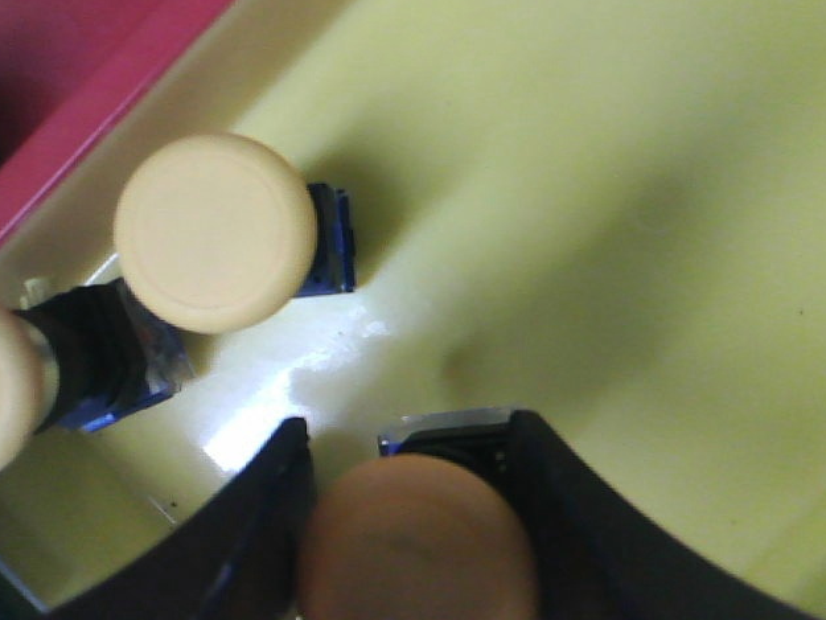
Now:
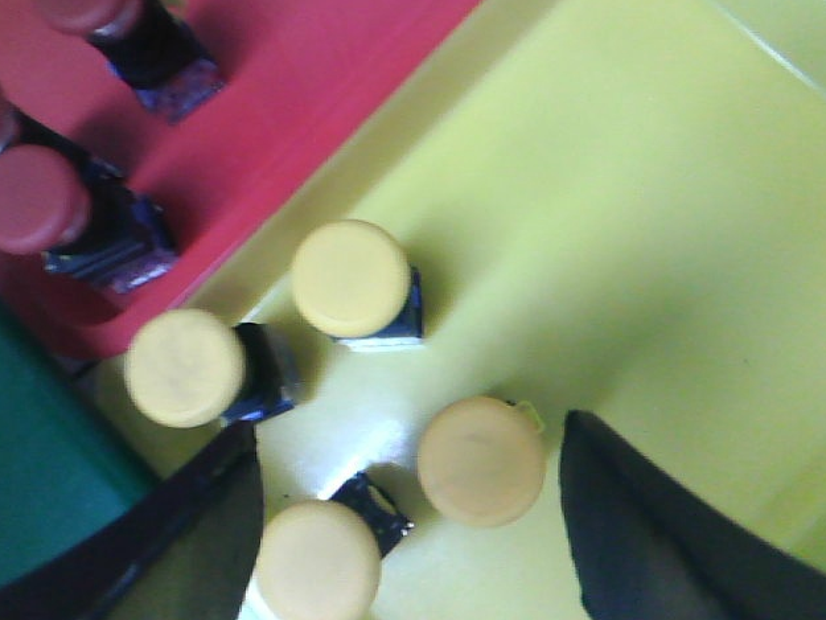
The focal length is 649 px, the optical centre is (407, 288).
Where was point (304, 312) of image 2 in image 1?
[145, 298]
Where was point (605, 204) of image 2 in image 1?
[619, 90]
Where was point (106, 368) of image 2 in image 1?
out of view
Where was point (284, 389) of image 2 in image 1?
[153, 374]
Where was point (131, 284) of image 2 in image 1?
out of view
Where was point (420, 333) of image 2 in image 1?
[351, 284]
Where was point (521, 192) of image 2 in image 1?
[497, 72]
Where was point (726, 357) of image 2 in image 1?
[773, 312]
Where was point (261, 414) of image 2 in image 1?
[113, 417]
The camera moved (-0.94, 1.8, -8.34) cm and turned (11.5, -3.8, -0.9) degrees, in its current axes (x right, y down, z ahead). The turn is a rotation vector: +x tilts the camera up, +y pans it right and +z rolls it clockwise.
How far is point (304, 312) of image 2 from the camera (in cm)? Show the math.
Same point in image 1: (145, 298)
Lens distortion: small
Corrected for the turn = (145, 298) rotated by (-11.5, 3.8, 0.9) degrees = (188, 425)
Shift in x = 188 - 304 = -116 px
Pixels from centre = 188 - 407 = -219 px
Depth = (focal length * move right - pixels from centre * move ahead) / shift = (649 * (-0.94) - (-219) * (-8.34)) / (-116) = (-610.06 - 1826.46) / (-116) = -2436.52 / (-116) = 21.0 cm
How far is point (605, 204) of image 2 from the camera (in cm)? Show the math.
Same point in image 1: (619, 90)
Lens distortion: small
Corrected for the turn = (619, 90) rotated by (-11.5, 3.8, 0.9) degrees = (660, 227)
Shift in x = 660 - 605 = 55 px
Pixels from centre = 660 - 407 = 253 px
Depth = (focal length * move right - pixels from centre * move ahead) / shift = (649 * (-0.94) - 253 * (-8.34)) / 55 = (-610.06 - (-2110.02)) / 55 = 1499.96 / 55 = 27.3 cm
